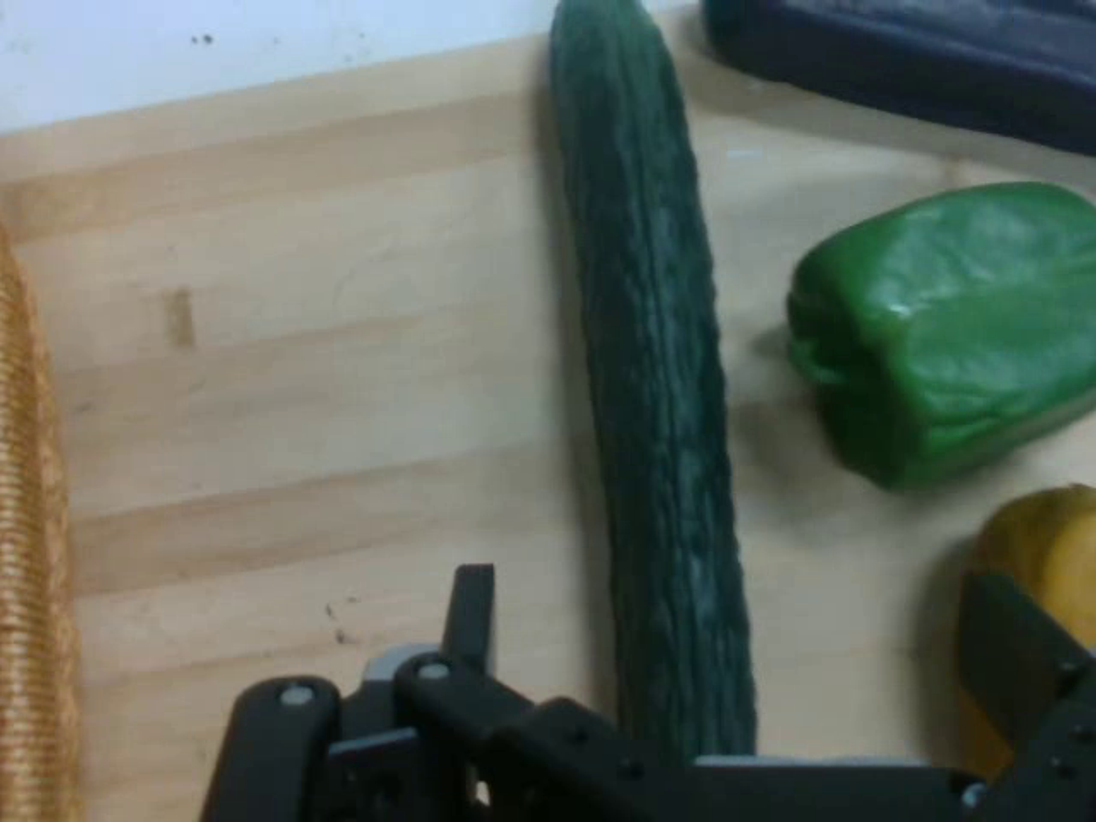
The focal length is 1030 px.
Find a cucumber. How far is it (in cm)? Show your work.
Location: (629, 163)
Edges: (592, 384), (721, 370)
Size in the image = sqrt((721 - 592)**2 + (384 - 370)**2) = 130 px
Actual size ~ 3.5 cm
Distance = focal length * actual size / size in the image = 1030 * 3.5 / 130 = 27.7 cm
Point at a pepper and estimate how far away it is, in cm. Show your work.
Location: (942, 317)
Edges: (911, 204), (1010, 447)
Size in the image = sqrt((1010 - 911)**2 + (447 - 204)**2) = 262 px
Actual size ~ 6.8 cm
Distance = focal length * actual size / size in the image = 1030 * 6.8 / 262 = 26.7 cm
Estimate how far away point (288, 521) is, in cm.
30.8
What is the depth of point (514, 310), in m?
0.319
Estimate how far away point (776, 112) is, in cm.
32.9
